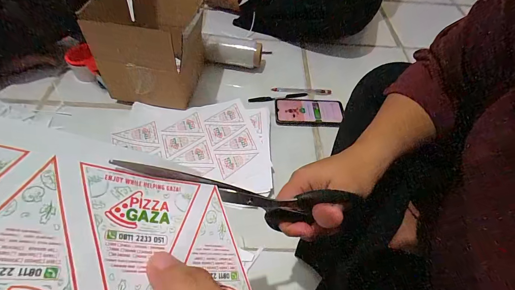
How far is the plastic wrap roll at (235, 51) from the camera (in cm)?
69.5
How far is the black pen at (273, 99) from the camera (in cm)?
64.9
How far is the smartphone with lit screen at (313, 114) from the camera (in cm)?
62.7
